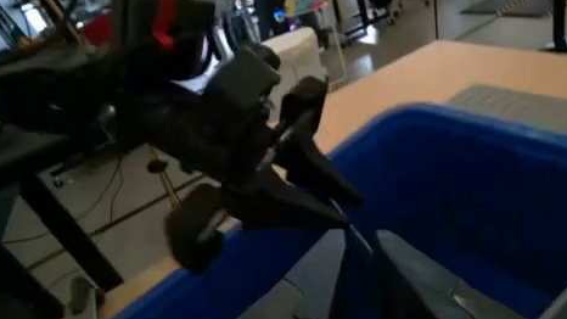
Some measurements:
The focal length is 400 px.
| distant one of the spot at (279, 205), the spot at (392, 121) | the spot at (392, 121) |
| the spot at (215, 85) depth (from camera) | 10.7 inches |
| farther from camera (the spot at (514, 135) vs the spot at (495, 79)) | the spot at (495, 79) |
